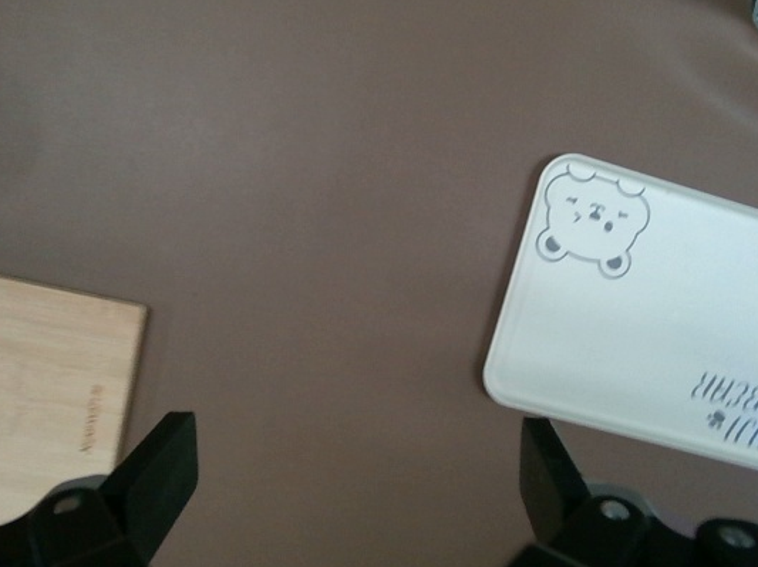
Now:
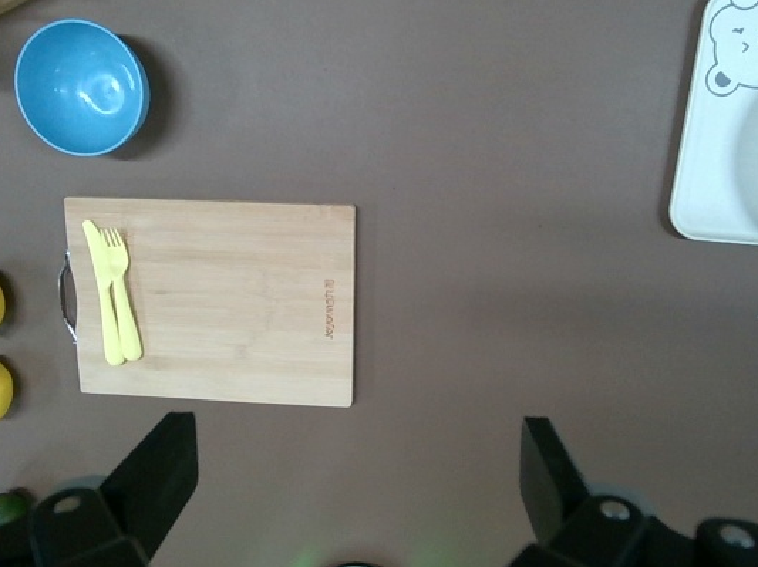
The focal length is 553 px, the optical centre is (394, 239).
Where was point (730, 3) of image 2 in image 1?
[566, 172]
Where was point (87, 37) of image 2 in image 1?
out of view
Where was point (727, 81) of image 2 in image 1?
[556, 247]
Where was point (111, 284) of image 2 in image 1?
out of view
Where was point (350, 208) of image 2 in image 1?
[139, 309]
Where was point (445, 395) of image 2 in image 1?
[214, 539]
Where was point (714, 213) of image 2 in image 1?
[529, 379]
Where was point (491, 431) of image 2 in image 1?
out of view
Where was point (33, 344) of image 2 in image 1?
out of view
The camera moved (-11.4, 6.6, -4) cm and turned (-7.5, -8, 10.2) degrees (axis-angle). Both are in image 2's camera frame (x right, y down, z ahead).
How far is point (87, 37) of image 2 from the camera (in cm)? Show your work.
Same point in image 1: out of view, so can't triangulate
Estimated depth ≈ 56.0 cm
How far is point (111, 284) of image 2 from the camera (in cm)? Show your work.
Same point in image 1: out of view, so can't triangulate
Estimated depth ≈ 62.9 cm
